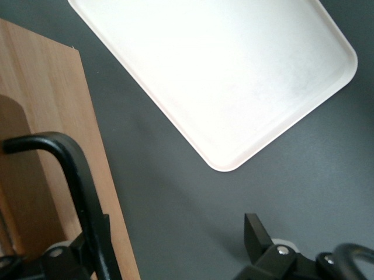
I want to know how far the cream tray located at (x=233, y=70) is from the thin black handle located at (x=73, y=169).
29.2 cm
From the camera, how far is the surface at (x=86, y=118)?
21.6 cm
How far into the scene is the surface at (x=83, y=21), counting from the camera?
34.3 cm
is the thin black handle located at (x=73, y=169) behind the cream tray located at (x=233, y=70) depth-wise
no
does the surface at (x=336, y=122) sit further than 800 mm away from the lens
no
